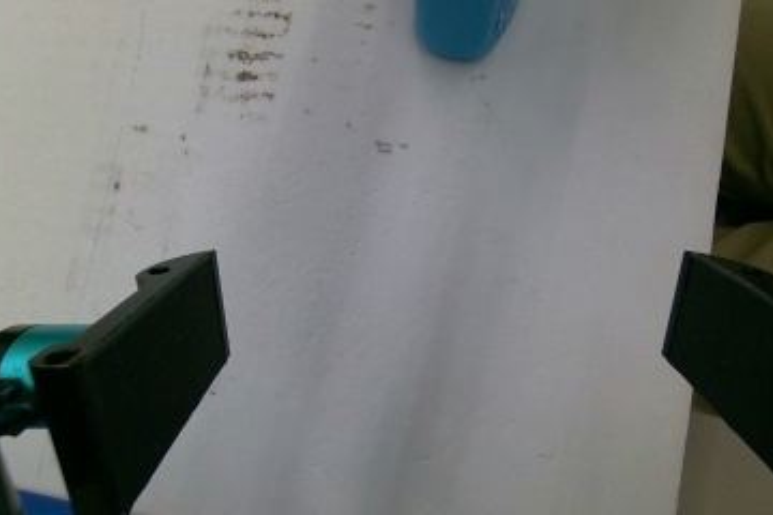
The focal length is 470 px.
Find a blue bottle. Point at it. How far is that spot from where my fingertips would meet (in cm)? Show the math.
Where the fingertips would meet: at (443, 288), depth ~ 11.4 cm
Blue bottle: at (462, 26), depth ~ 20.8 cm
Forward = object depth - fingertip depth = 20.8 - 11.4 = 9.4 cm
Right of the fingertips ~ 1.7 cm
Down from the fingertips ~ -11.1 cm
Distance = sqrt(forward**2 + right**2 + down**2) = sqrt(9.4**2 + 1.7**2 + (-11.1)**2) = 14.6 cm
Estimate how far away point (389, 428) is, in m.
0.217
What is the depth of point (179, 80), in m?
0.239
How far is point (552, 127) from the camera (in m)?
0.228
